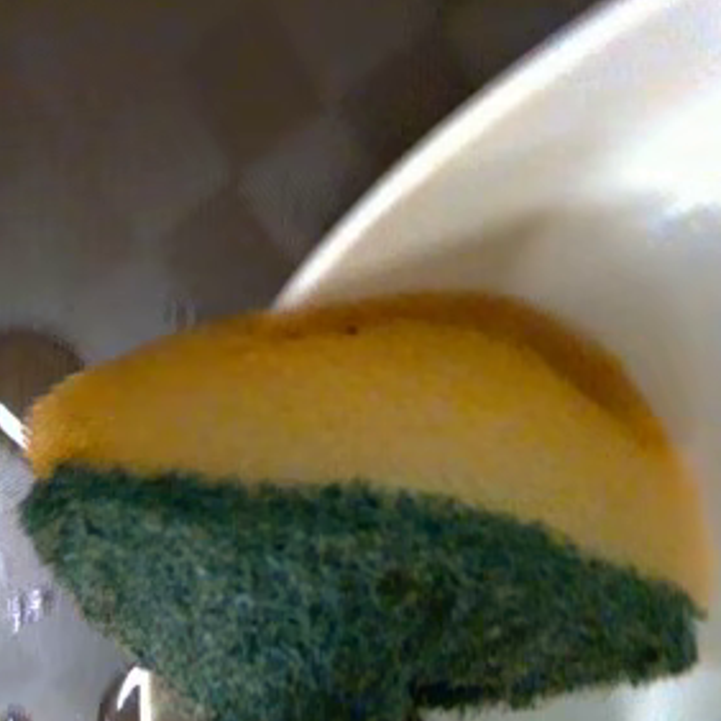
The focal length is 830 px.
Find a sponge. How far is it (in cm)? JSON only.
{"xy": [361, 504], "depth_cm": 7.0}
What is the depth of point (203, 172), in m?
0.087
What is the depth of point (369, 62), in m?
0.080
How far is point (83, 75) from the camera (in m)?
0.085
